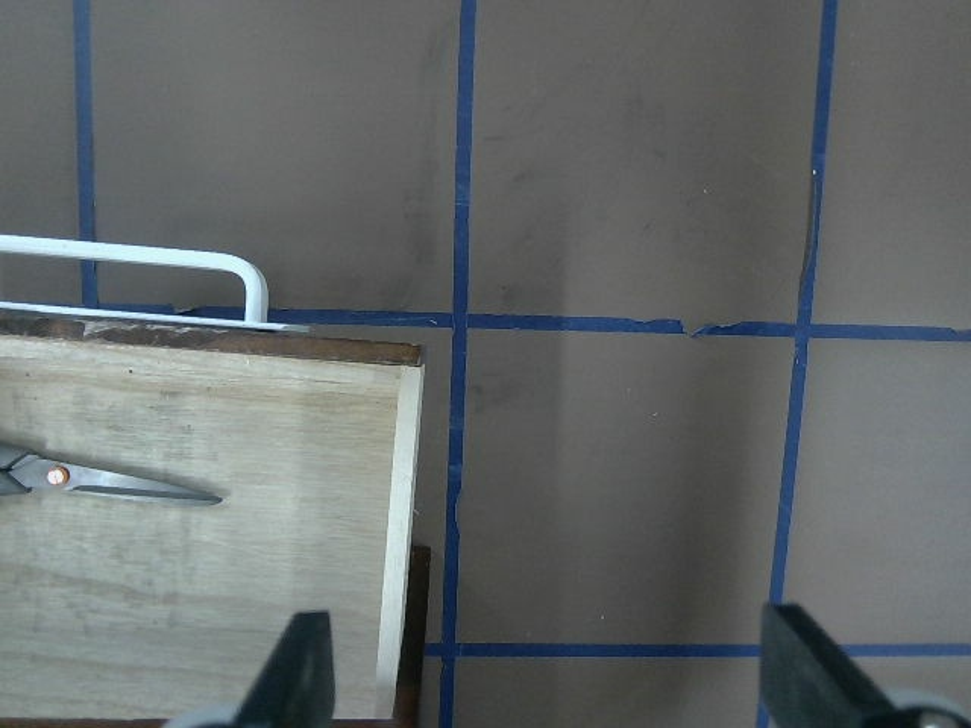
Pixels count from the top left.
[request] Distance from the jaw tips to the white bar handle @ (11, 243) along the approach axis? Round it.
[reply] 0.16 metres
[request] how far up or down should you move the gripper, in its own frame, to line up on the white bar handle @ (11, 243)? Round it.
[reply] up: 0.10 metres
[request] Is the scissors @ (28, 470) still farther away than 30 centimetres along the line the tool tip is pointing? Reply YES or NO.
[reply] NO
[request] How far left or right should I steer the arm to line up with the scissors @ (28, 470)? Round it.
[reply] left: 0.24 metres
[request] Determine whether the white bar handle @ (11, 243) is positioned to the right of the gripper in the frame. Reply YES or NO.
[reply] NO
